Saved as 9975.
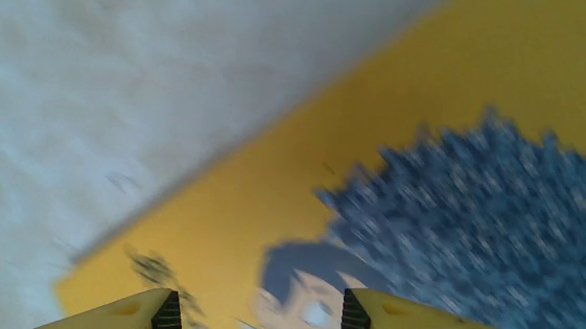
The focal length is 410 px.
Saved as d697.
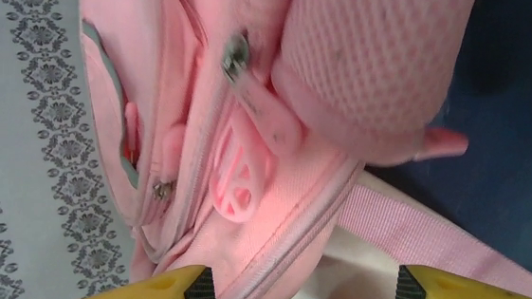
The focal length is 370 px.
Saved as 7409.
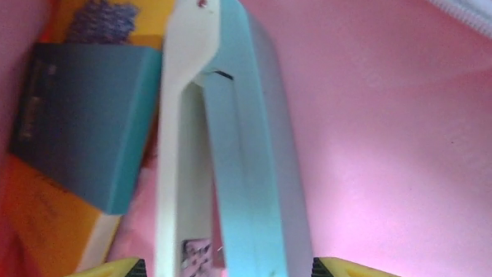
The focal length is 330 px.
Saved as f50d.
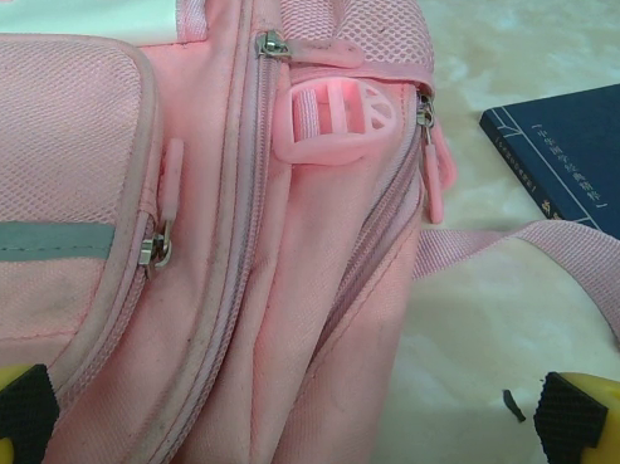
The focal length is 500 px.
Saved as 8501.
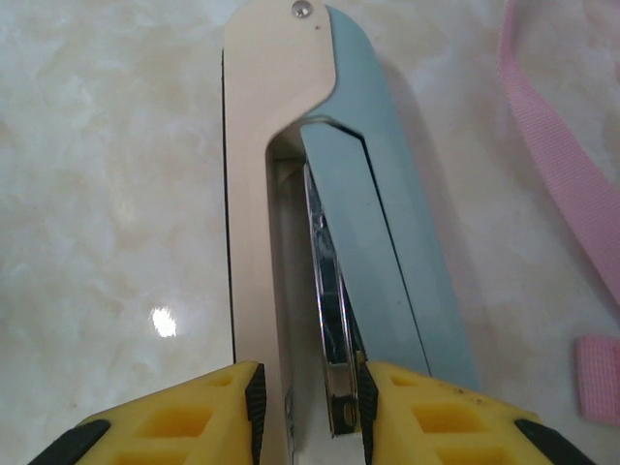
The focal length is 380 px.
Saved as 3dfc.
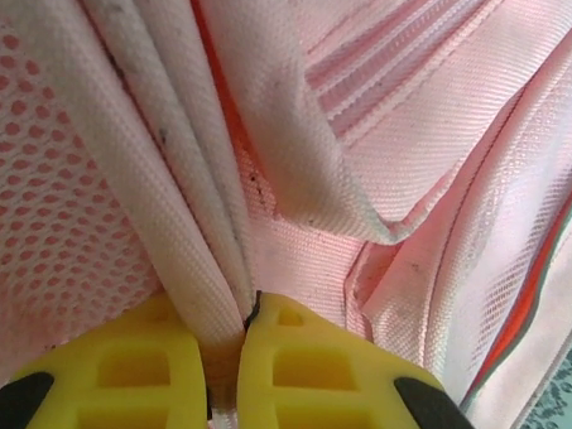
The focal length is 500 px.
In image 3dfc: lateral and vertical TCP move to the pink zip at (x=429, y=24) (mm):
57 right / 41 up
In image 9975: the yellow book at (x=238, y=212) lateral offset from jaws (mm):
8 left
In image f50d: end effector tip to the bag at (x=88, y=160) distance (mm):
88
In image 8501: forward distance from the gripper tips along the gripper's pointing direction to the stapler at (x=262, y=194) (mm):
37
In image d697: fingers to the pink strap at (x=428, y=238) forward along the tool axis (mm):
63
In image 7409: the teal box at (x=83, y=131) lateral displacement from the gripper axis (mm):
83 left
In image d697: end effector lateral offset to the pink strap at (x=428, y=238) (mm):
56 right
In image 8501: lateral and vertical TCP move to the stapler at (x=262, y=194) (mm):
14 left / 35 up
